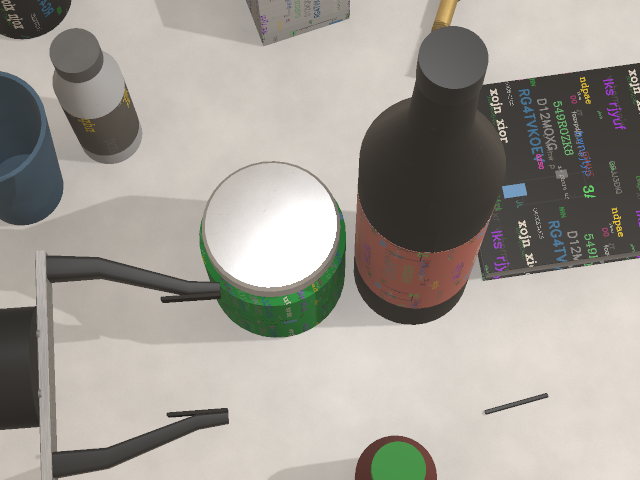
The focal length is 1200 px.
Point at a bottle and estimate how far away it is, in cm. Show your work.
Pixel: (428, 185)
Endpoints: (360, 150), (496, 198)
Size in pixels = √((496 - 360)² + (198 - 150)²) = 144 px
Actual size ≈ 7.4 cm
Distance = focal length · actual size / size in pixels = 1200 · 7.4 / 144 = 61.7 cm
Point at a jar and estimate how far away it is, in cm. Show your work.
Pixel: (274, 248)
Endpoints: (200, 249), (345, 249)
Size in pixels = 345 - 200 = 145 px
Actual size ≈ 8.6 cm
Distance = focal length · actual size / size in pixels = 1200 · 8.6 / 145 = 71.2 cm
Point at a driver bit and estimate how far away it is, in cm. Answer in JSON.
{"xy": [516, 403], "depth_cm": 76.2}
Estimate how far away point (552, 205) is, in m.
0.790
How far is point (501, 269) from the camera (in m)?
0.776
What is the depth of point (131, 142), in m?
0.809
